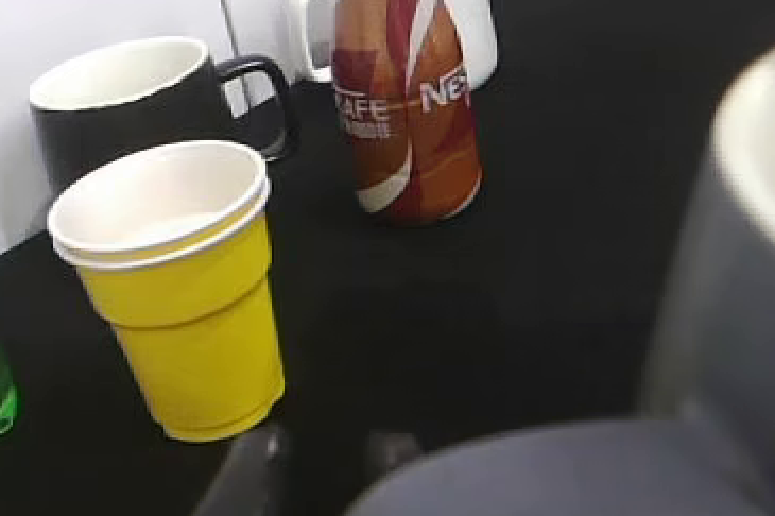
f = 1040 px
The z-distance from the camera to the black mug is 424mm.
The longest side of the yellow paper cup is approximately 99mm.
Between the yellow paper cup and the Nescafe bottle, the one that lies farther from the camera is the Nescafe bottle.
